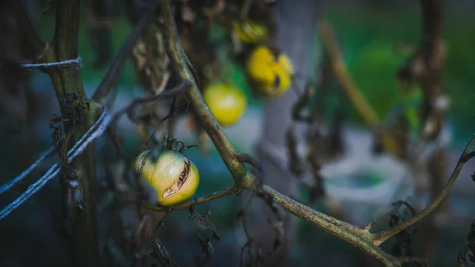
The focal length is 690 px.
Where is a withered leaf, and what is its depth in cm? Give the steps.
Location: (204, 224)
Opposite edges: (191, 214), (219, 238)
Span in pixels = √((219 - 191)² + (238 - 214)²) = 37 px
Real span ≈ 2.9 cm
Depth = focal length · real span / span in pixels = 690 · 2.9 / 37 = 54.1 cm
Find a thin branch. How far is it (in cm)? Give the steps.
Location: (352, 87)
Opposite edges: (319, 27), (397, 155)
Span in pixels = √((397 - 319)² + (155 - 27)²) = 150 px
Real span ≈ 22.0 cm
Depth = focal length · real span / span in pixels = 690 · 22.0 / 150 = 101.2 cm
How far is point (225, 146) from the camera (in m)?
0.52
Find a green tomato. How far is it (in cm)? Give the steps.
Location: (168, 176)
Opposite edges: (137, 157), (194, 192)
Span in pixels = √((194 - 137)² + (192 - 157)²) = 67 px
Real span ≈ 5.2 cm
Depth = focal length · real span / span in pixels = 690 · 5.2 / 67 = 53.6 cm
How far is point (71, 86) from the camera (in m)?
0.56
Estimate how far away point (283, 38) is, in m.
0.87
